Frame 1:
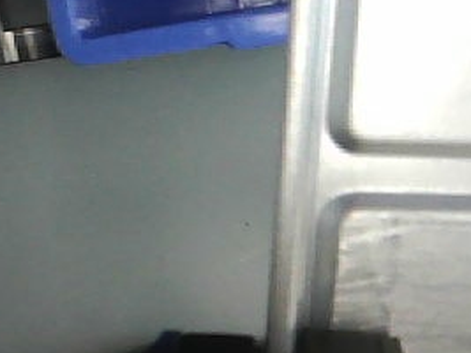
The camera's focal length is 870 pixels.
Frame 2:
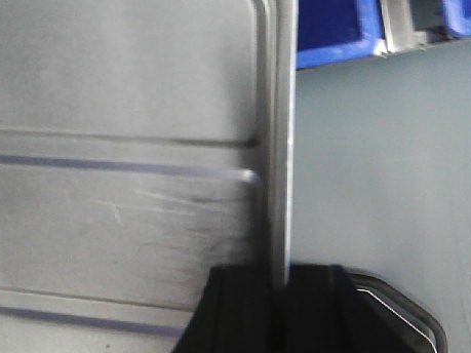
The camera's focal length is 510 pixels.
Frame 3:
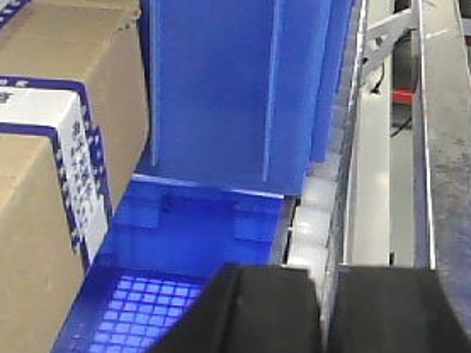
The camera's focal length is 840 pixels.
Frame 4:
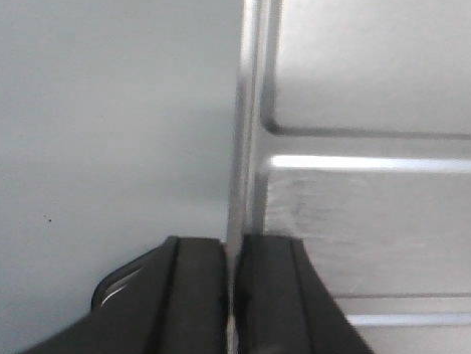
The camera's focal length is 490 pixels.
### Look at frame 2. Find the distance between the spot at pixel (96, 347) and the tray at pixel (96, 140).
64 mm

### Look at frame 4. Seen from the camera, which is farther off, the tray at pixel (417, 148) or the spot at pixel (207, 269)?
the tray at pixel (417, 148)

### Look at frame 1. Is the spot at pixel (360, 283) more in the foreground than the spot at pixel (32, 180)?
yes

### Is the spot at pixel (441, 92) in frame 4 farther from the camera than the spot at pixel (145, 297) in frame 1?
no

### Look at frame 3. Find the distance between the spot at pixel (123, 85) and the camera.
410 mm

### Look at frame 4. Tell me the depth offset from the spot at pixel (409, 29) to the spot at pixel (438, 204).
26 mm

